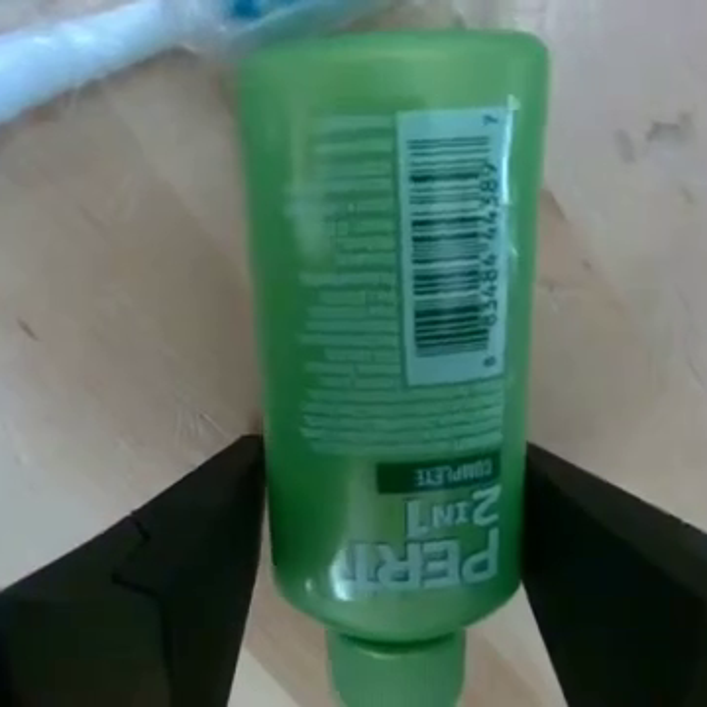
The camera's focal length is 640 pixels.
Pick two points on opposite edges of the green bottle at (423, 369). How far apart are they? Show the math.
True span ≈ 3.6 cm
Endpoints: (262, 369), (527, 369)
Span in the image = 527 - 262 = 265 px
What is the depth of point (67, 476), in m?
0.107
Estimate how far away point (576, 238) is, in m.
0.093
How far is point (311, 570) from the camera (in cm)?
8.8
